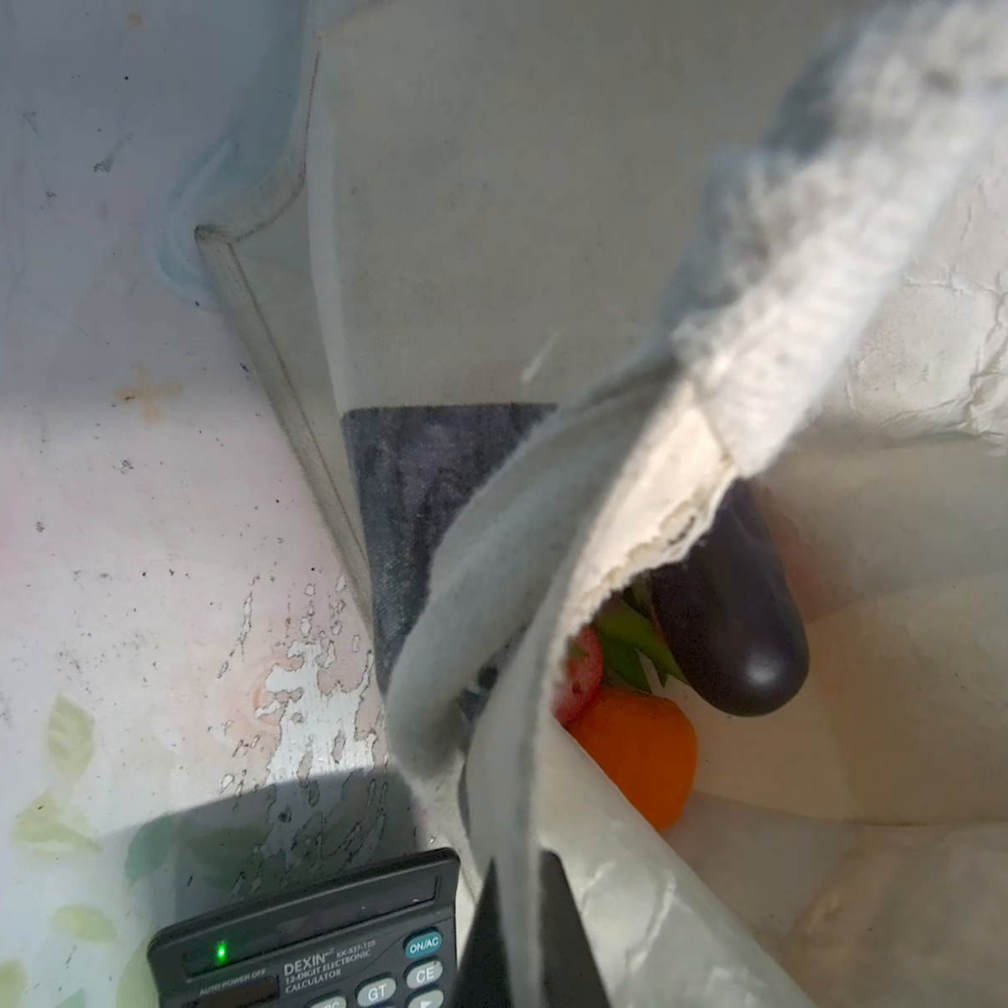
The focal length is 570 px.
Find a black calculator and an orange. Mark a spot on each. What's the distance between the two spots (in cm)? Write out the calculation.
Black calculator: at (349, 942), depth ≈ 24.4 cm
Orange: at (635, 732), depth ≈ 26.1 cm
Offset across the image ≈ 14.8 cm
Depth offset = 26.1 - 24.4 = 1.7 cm
Straight-line distance = sqrt(offset across the image^2 + depth offset^2) = sqrt(14.8^2 + 1.7^2) = 14.9 cm
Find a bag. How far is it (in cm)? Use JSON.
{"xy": [982, 590], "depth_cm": 23.2}
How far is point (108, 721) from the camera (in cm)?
23.5
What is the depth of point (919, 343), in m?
0.220
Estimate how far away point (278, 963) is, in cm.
23.3
